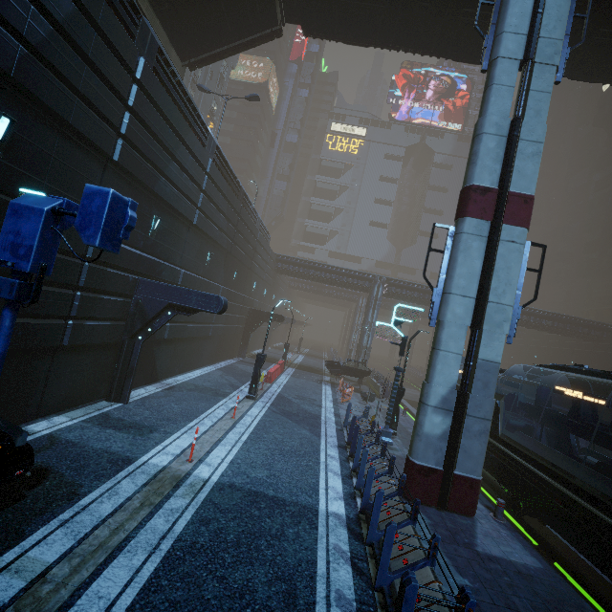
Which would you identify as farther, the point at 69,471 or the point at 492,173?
the point at 492,173

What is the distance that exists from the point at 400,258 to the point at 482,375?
234ft

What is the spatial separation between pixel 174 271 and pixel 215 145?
25.0 feet

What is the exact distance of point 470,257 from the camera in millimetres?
9750

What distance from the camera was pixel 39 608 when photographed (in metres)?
4.19

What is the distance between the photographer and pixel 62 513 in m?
5.92

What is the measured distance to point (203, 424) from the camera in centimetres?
1176

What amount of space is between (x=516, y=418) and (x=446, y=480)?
590 cm

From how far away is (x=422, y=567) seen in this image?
5711mm

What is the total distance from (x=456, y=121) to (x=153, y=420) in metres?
95.0

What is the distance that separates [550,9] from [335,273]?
1097 inches

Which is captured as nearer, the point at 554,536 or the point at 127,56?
the point at 127,56

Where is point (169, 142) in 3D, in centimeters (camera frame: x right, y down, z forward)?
(-544, -651, 1223)

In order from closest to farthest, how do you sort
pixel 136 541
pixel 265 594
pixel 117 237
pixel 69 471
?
pixel 117 237
pixel 265 594
pixel 136 541
pixel 69 471

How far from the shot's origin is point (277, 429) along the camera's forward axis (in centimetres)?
1294

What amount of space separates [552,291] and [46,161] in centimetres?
8363

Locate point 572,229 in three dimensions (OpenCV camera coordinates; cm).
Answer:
(5456, -1577, 6269)

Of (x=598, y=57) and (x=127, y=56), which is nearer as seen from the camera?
(x=127, y=56)

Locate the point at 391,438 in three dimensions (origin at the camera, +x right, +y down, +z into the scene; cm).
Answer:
(428, 662, 1530)

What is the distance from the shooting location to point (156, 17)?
14703mm

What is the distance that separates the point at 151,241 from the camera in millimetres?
12820

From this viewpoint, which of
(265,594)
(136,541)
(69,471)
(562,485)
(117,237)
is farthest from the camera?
(562,485)

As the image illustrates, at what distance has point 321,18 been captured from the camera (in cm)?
1584
